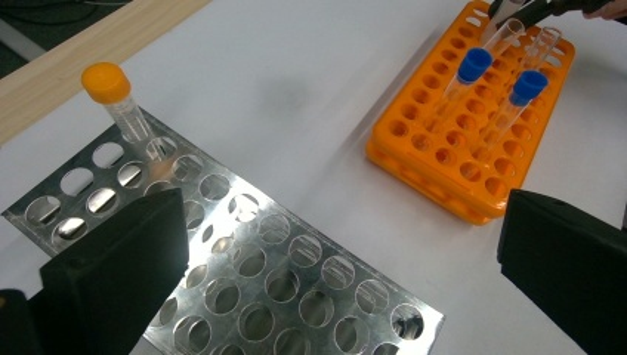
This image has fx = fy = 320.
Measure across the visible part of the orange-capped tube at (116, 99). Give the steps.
Physical size ≈ 5.4 cm
Opposite edges: (93, 64), (143, 139)
Size in pixels = sqrt((143 - 93)^2 + (139 - 64)^2) = 90 px
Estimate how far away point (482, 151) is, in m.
0.266
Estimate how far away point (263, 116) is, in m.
0.321
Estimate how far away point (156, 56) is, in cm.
34.3
